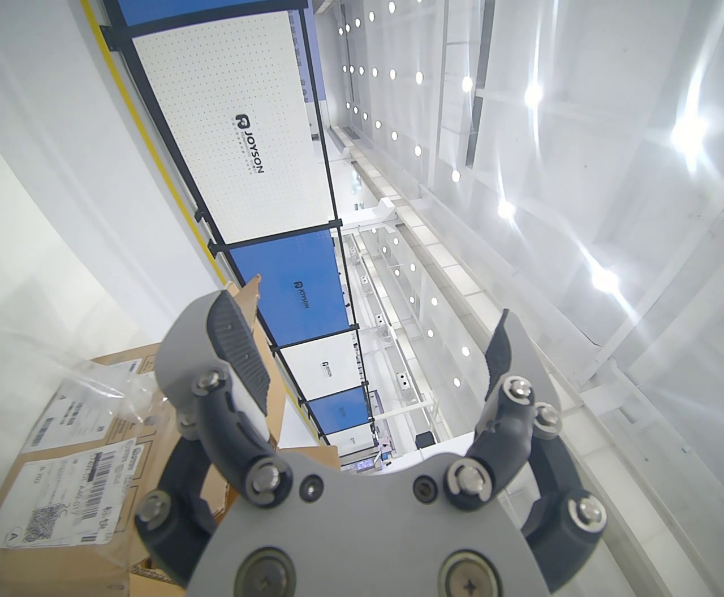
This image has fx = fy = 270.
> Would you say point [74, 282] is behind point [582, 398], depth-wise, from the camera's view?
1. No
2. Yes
1
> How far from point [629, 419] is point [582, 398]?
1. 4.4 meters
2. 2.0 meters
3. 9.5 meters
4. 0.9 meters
4
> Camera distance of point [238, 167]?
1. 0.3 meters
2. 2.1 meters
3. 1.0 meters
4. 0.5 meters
2
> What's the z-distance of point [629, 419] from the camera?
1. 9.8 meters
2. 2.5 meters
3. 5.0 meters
3
